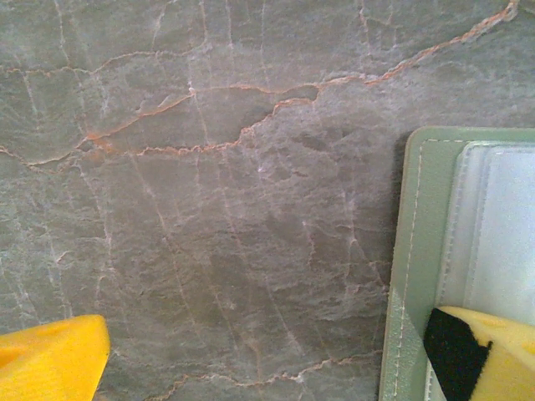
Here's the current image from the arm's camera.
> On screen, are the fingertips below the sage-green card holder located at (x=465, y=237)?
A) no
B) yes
B
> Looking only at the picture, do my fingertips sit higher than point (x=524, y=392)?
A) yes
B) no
A
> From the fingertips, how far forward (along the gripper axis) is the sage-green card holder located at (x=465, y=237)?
8 mm
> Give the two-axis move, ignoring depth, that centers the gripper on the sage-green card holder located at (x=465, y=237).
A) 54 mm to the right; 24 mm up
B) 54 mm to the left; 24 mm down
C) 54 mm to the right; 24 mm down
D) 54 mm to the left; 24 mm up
A
